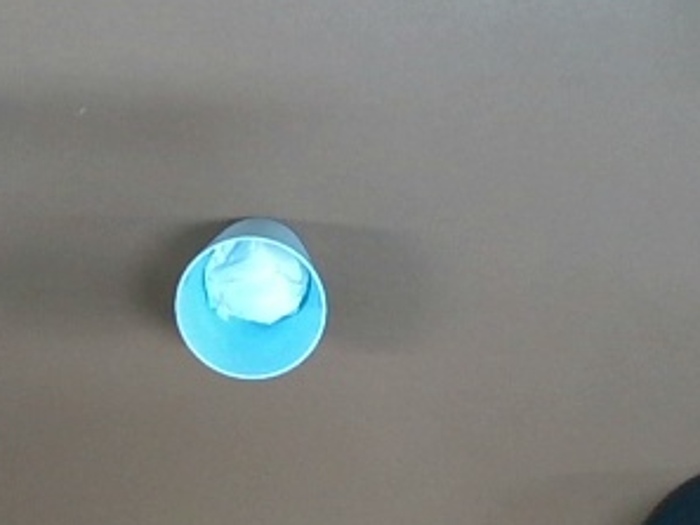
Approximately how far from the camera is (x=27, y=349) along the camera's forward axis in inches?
21.46

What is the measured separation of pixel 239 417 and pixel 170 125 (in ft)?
0.608

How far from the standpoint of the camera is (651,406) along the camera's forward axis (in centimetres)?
57.4

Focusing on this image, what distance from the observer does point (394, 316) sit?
0.551 m

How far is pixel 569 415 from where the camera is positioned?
57.4cm

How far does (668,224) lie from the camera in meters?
0.540

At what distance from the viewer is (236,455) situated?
573 millimetres

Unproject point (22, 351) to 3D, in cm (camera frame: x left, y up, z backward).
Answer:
(20.1, -5.5, -54.6)

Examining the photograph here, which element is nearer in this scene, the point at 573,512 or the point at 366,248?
the point at 366,248

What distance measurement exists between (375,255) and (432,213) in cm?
4.1

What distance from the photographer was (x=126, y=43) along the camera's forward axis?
1.625 ft

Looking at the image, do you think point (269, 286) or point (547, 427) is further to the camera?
point (547, 427)

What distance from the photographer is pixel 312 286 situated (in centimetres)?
51.1

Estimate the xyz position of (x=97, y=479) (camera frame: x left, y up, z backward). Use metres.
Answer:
(0.161, -0.138, -0.573)

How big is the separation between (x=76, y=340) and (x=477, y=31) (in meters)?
0.296

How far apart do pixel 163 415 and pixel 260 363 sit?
11.0 cm

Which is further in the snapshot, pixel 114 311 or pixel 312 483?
pixel 312 483

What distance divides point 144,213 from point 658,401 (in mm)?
331

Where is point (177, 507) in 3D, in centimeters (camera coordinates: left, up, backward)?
(11.1, -15.7, -58.2)

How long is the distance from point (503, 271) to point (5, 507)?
1.143 feet

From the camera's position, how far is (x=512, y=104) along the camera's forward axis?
0.516 meters
